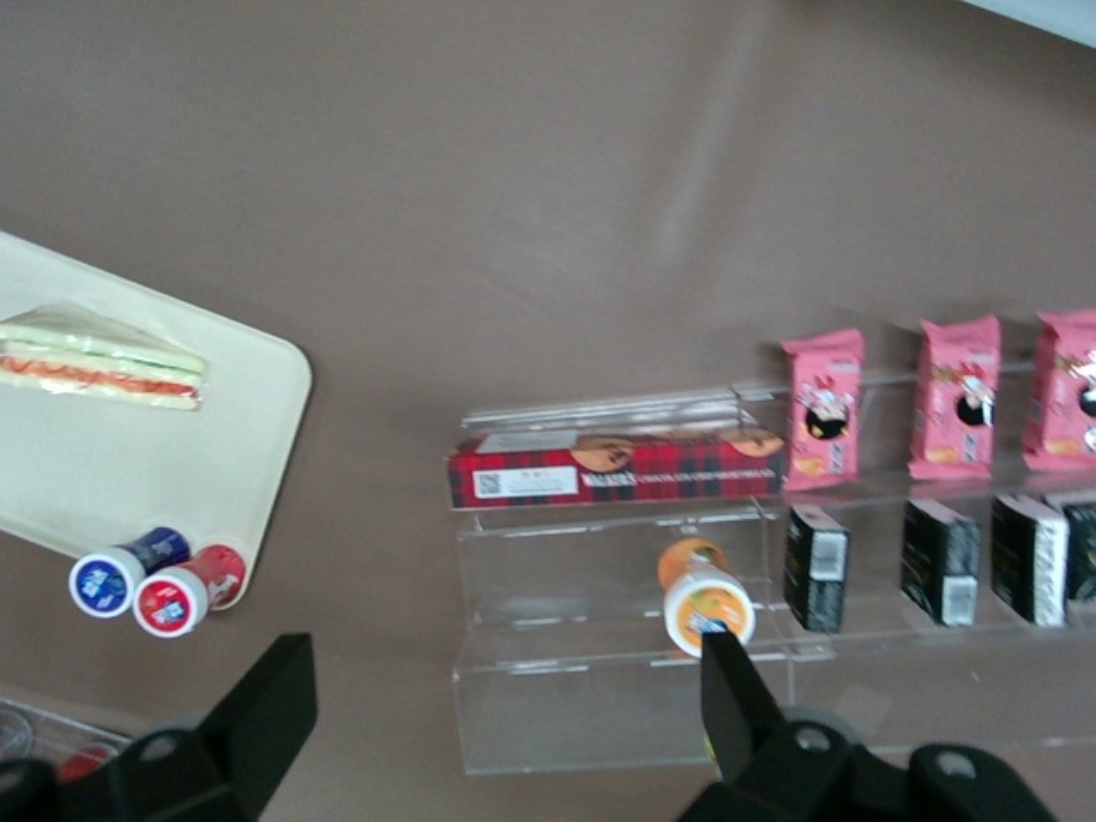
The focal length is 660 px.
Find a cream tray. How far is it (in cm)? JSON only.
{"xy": [71, 471], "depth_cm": 61.5}
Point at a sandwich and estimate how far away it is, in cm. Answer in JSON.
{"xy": [100, 360], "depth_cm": 53.3}
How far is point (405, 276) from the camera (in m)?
0.57
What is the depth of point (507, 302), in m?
0.57
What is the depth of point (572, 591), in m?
0.59
